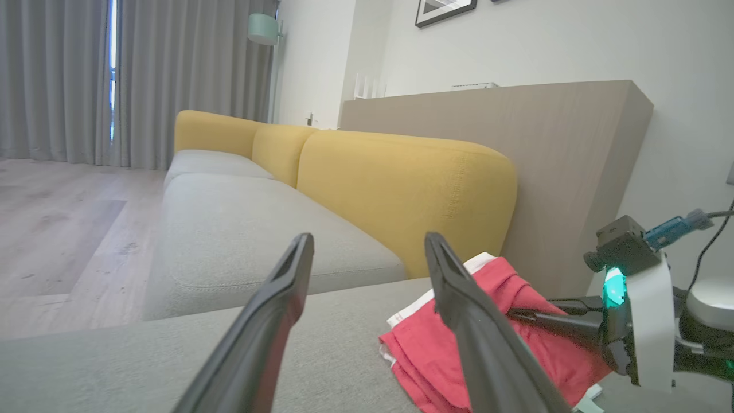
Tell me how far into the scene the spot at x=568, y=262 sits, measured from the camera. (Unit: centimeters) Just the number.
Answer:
75.8
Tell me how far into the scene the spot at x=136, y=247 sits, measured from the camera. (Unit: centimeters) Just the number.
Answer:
121.6
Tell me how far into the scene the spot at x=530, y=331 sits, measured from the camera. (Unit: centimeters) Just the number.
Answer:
26.4
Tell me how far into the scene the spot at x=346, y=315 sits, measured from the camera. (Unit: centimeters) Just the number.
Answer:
38.8
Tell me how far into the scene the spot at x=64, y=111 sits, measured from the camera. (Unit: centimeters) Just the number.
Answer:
240.5
